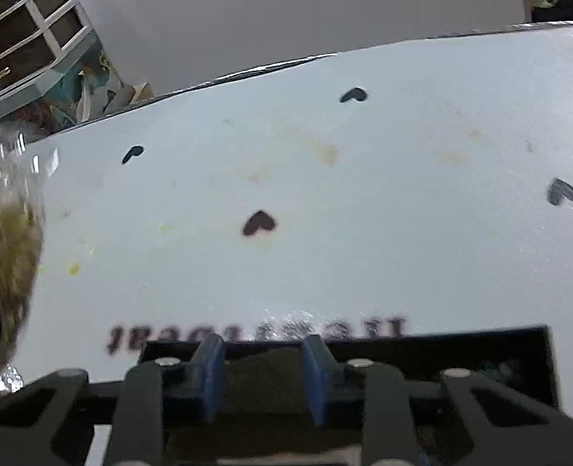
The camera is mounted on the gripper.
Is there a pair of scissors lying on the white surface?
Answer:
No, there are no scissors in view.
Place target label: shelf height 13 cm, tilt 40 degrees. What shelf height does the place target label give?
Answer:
The label gives a shelf height of 13 cm.
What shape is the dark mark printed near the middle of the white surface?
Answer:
A heart, seen upside down.
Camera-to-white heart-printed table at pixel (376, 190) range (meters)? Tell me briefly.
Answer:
Close to 0.34 m.
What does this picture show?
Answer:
A black gripper is over a dark open container on a white surface printed with small dark marks and upside-down lettering, with a blurry clear item at the left edge.
